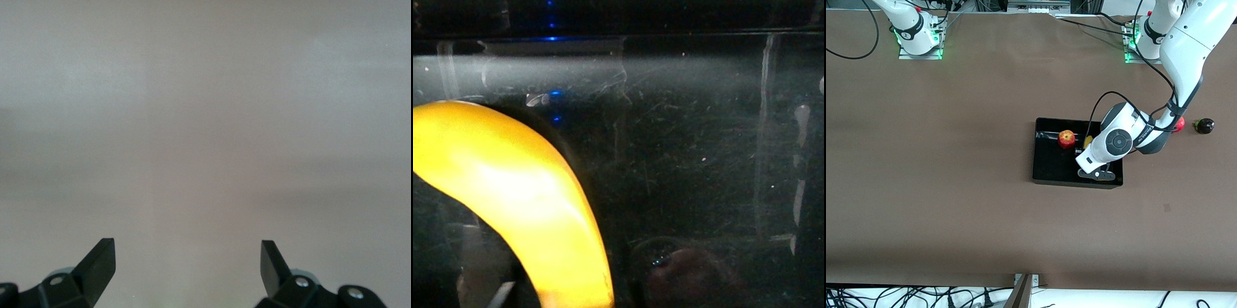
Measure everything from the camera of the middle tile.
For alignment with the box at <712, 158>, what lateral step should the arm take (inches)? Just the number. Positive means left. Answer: -2.7
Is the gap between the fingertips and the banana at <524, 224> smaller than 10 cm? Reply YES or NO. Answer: YES.
